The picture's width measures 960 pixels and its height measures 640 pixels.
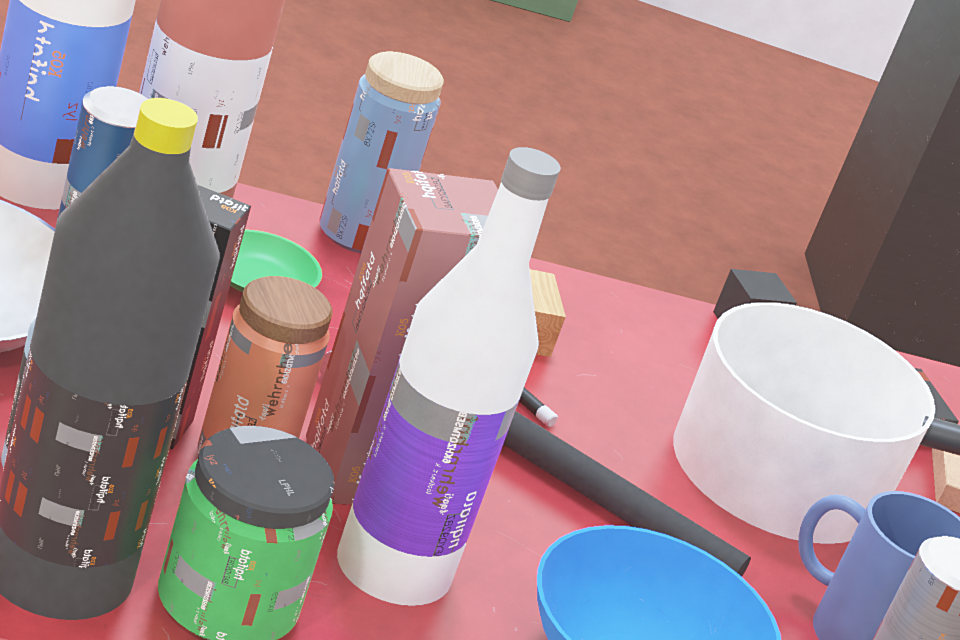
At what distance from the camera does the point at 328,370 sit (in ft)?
4.471

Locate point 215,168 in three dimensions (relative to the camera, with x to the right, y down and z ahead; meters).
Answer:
(-0.199, -0.114, 1.541)

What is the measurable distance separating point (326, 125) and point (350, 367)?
7.982ft

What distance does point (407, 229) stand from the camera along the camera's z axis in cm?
124.6

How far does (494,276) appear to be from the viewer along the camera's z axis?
1176 mm

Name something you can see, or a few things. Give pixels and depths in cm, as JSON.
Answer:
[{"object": "jar", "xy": [270, 358], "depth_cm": 127.3}]

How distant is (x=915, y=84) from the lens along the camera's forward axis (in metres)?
3.462

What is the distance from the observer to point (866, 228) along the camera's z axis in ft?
11.572

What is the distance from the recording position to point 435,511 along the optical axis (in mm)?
1239

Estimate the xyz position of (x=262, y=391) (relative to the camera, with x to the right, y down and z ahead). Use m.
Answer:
(-0.136, 0.045, 1.285)

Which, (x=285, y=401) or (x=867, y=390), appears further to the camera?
(x=867, y=390)

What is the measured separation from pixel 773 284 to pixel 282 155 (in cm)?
198.6

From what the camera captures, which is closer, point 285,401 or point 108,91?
point 285,401

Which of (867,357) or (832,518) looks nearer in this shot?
(832,518)

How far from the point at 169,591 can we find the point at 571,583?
0.859 feet

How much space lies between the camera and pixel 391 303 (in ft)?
4.138

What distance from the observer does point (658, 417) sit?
1.550 m

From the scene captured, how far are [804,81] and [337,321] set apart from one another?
320.4 centimetres
